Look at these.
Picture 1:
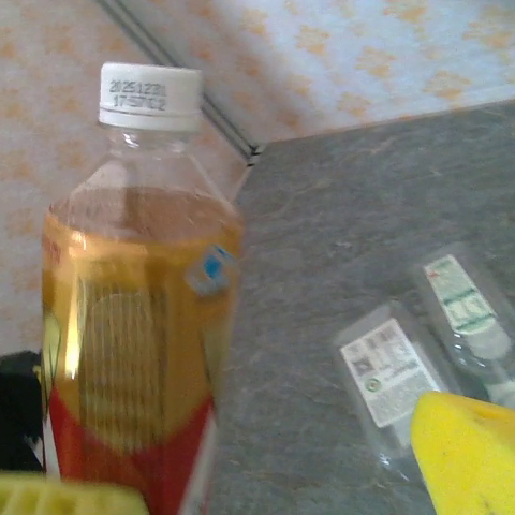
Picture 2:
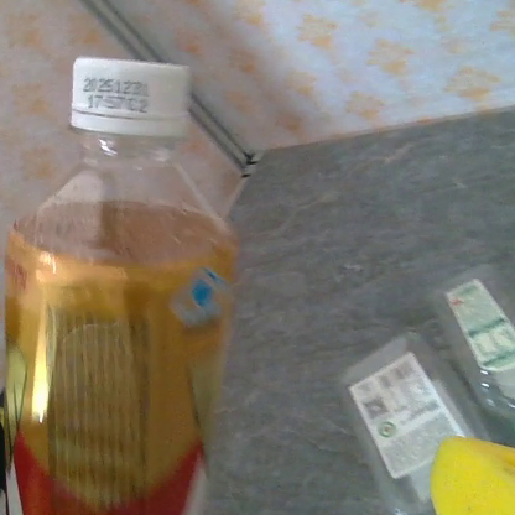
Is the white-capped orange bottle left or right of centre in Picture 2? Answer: Left.
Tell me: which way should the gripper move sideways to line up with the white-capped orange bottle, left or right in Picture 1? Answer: Left.
